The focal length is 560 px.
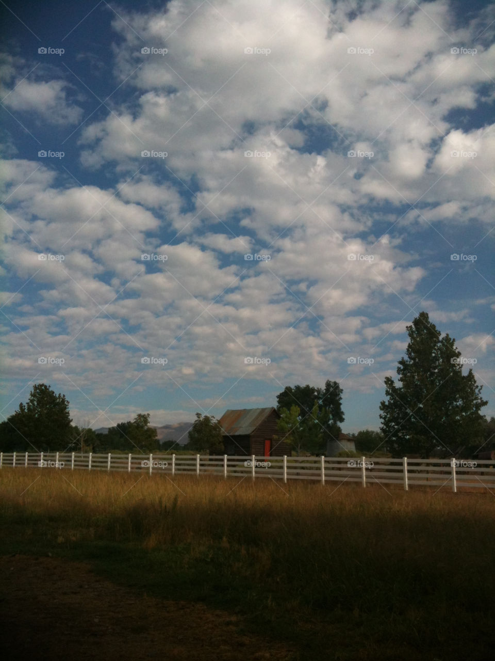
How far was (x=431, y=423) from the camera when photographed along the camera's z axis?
4162cm

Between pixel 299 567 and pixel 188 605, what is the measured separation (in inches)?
65.4

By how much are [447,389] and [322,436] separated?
68.8 ft

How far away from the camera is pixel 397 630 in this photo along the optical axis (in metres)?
5.34

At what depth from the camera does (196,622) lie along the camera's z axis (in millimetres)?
5742

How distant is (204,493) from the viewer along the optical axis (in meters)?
14.6

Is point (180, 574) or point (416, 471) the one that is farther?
point (416, 471)

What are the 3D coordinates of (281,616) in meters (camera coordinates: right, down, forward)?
(0.36, 3.04, 5.94)

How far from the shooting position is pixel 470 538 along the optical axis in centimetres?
799

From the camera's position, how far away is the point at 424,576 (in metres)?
6.54

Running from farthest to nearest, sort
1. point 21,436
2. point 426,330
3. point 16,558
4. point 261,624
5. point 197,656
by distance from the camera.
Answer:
point 21,436 > point 426,330 > point 16,558 > point 261,624 > point 197,656

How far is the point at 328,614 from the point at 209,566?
2.45 m

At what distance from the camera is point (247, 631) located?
18.1 feet

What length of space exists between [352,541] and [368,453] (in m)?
57.9

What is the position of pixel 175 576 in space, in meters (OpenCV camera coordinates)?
(-0.98, 3.32, 7.56)

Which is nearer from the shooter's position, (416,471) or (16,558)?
(16,558)

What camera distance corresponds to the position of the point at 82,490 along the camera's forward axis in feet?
53.8

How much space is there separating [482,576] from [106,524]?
24.4 ft

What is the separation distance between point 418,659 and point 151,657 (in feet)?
7.48

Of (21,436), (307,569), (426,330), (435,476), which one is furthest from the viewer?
(21,436)

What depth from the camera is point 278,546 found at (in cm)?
830

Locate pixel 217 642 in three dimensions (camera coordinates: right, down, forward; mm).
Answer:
(-279, 2888, 5172)

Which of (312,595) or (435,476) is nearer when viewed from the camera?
(312,595)
